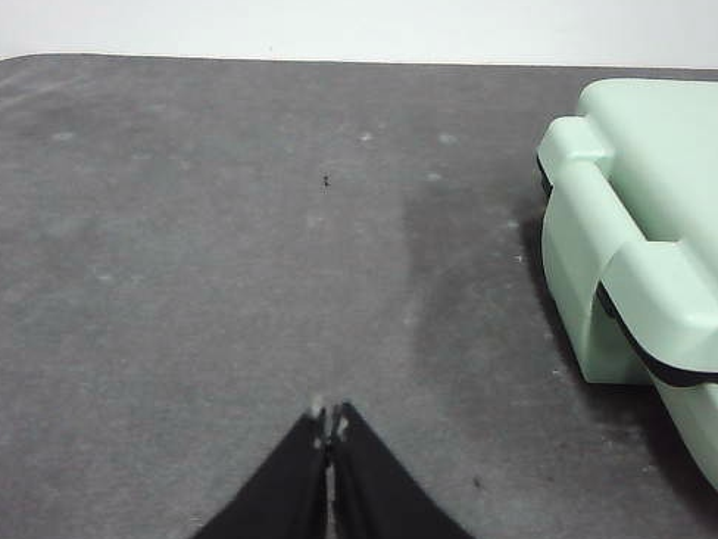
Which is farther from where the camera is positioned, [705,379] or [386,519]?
[705,379]

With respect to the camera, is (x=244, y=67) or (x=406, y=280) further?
(x=244, y=67)

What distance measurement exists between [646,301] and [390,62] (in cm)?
51.8

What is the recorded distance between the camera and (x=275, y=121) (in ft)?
1.814

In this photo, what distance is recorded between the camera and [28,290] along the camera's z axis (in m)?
0.347

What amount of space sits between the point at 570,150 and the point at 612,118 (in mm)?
33

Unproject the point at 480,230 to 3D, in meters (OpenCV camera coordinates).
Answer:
(0.074, -0.024, 0.413)

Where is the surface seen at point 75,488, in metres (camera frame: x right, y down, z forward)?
(-0.106, 0.082, 0.247)

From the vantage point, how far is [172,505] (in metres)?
0.243

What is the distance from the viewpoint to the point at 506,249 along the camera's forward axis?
0.395m

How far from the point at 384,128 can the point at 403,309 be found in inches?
9.56

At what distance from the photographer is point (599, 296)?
0.872ft

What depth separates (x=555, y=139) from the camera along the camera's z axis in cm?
34.4

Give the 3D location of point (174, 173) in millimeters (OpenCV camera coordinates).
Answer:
(-131, -68, 468)

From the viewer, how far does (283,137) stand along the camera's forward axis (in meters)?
0.523

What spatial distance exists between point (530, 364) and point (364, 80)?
1.348ft

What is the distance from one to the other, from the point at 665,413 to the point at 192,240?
26.2cm

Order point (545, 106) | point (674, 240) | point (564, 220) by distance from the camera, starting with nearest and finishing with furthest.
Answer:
point (674, 240) → point (564, 220) → point (545, 106)

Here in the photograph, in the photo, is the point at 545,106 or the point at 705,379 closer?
the point at 705,379

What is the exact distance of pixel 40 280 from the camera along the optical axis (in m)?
0.355

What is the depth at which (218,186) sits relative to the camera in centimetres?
45.2

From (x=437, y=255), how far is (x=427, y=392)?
4.41 inches

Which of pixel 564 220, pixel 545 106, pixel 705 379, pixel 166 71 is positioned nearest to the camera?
pixel 705 379
